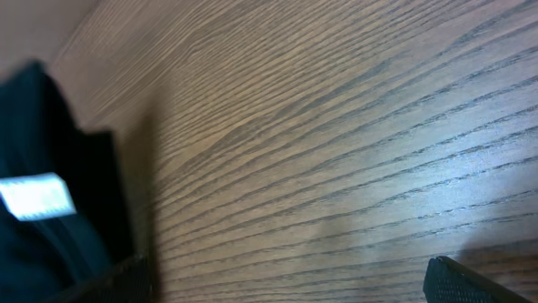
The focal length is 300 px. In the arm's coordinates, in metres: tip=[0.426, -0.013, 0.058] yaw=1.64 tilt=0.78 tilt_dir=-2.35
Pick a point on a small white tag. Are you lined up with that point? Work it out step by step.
Small white tag: pixel (34, 194)
Going straight down, the gripper lands at: (361, 244)
Error right in the image ≈ -0.202 m
Error up in the image ≈ 0.025 m
Image right, in the arm's axes = (cos(yaw), sin(yaw)) = (cos(1.64), sin(1.64)) = (-0.069, 0.998)
Image up, in the arm's axes = (-sin(yaw), cos(yaw)) = (-0.998, -0.069)
Move = error right * image right + error up * image up = -0.202 * (-0.069, 0.998) + 0.025 * (-0.998, -0.069) = (-0.011, -0.203) m
Goal = tip + move = (0.426, -0.013) + (-0.011, -0.203) = (0.415, -0.216) m
Distance to move = sqrt((-0.011)^2 + (-0.203)^2) = 0.203 m
Lined up (within 0.02 m)? 0.203 >= 0.02, so no
